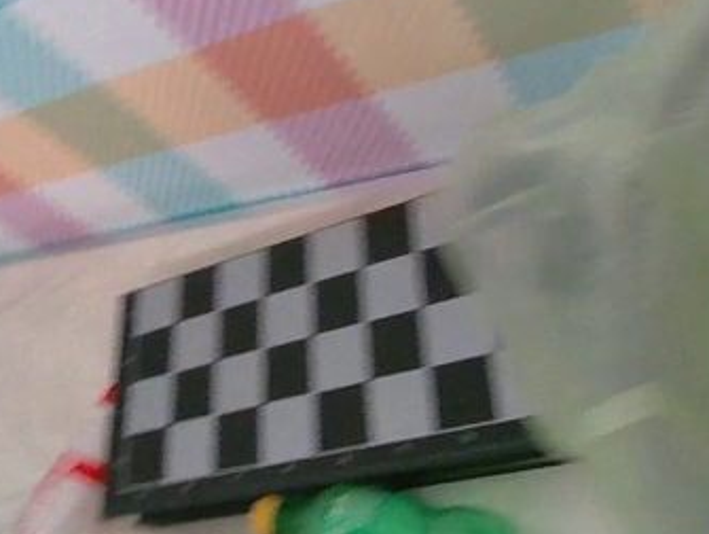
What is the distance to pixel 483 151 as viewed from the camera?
248 mm

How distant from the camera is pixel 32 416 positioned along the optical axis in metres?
0.719

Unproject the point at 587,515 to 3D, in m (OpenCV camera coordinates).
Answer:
(0.126, 0.136, 0.469)

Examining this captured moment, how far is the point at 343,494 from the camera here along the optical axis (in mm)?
484

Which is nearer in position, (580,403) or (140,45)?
(580,403)

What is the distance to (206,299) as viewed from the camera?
0.616 meters

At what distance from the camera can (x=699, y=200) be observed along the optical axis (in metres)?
0.224

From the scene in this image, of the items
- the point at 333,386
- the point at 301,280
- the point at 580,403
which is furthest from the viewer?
the point at 301,280

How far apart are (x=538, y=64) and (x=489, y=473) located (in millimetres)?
251

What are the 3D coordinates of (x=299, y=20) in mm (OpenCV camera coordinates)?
(-34, -152, 506)

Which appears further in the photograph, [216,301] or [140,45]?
[216,301]

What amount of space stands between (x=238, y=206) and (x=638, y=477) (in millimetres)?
563

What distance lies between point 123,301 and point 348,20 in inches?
11.71

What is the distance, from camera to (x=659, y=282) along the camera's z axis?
0.205m

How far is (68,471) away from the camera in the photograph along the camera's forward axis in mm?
606

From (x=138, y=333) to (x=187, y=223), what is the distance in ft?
0.487

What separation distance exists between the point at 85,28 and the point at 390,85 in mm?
205

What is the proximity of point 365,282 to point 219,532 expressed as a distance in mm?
199

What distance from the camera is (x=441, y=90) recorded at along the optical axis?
55.7 centimetres

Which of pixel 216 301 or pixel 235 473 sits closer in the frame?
pixel 235 473

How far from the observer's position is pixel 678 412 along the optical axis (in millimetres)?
195

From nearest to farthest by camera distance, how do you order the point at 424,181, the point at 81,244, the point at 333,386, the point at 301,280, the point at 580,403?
the point at 580,403 → the point at 333,386 → the point at 301,280 → the point at 424,181 → the point at 81,244

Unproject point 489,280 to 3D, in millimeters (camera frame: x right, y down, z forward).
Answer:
(37, 4, 237)
